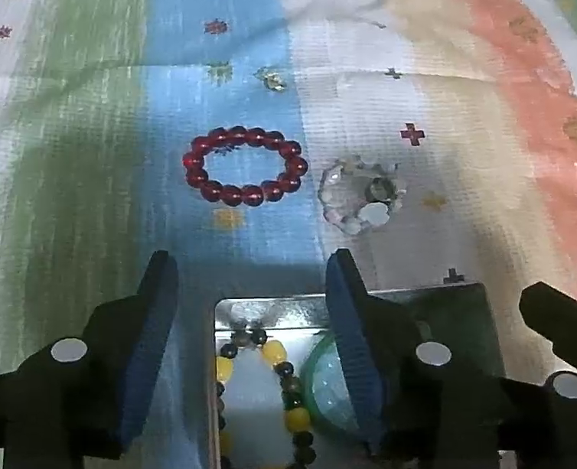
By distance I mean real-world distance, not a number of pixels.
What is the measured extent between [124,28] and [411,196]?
0.860 ft

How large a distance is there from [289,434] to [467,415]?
193 mm

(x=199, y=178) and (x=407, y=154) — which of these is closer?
(x=199, y=178)

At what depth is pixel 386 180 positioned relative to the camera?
0.323 metres

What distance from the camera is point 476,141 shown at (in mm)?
355

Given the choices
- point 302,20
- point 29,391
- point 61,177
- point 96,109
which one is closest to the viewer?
point 29,391

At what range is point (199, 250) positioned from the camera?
0.282m

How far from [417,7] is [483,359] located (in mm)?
339

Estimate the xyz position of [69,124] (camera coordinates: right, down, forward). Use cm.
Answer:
(-15.1, -7.2, 29.3)

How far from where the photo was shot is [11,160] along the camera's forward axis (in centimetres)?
27.2

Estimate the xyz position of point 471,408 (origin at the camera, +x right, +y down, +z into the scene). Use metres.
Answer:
(0.032, 0.031, 0.074)

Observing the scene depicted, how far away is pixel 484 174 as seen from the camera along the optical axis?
1.127ft

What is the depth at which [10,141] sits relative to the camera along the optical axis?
0.277 meters

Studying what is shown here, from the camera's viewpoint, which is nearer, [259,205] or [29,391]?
[29,391]

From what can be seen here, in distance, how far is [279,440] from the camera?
24.4cm

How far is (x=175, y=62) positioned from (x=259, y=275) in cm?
17.8

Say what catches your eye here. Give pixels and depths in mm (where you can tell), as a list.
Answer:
- striped cloth [59,73]: 310 mm
- yellow-and-dark bead bracelet [260,410]
- pale shell-and-stone bracelet [360,192]

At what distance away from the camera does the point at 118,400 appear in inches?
3.02
